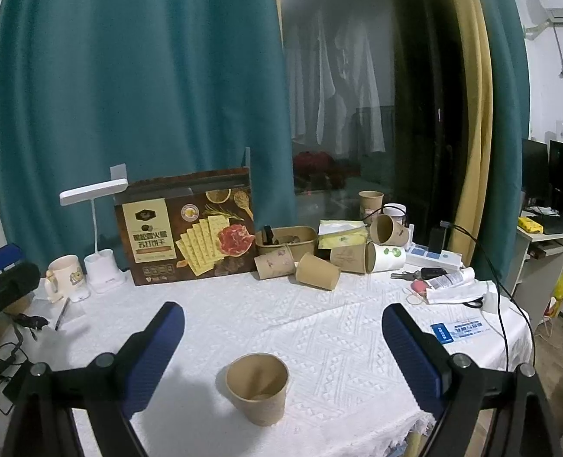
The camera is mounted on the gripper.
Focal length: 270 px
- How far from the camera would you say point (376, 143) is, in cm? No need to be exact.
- 137 centimeters
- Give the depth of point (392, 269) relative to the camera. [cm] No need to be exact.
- 60 centimeters
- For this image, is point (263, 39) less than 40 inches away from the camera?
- yes
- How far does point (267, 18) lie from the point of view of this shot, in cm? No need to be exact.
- 49 centimeters
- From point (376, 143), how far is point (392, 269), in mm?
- 1003 millimeters
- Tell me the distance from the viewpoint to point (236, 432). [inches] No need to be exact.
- 10 inches
